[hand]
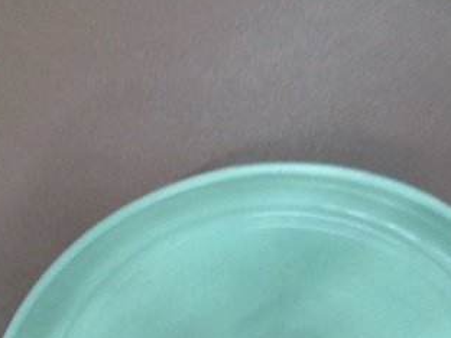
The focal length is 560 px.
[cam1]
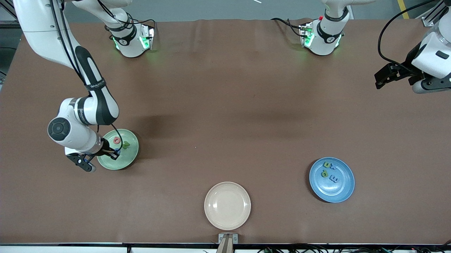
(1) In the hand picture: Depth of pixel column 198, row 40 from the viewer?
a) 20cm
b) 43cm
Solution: a)
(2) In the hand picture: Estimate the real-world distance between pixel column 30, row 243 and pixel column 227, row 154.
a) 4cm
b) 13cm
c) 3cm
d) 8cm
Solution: d)
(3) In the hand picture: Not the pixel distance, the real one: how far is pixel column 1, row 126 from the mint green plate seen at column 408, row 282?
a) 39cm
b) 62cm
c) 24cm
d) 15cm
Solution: d)
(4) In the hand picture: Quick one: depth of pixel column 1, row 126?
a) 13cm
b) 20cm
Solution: b)
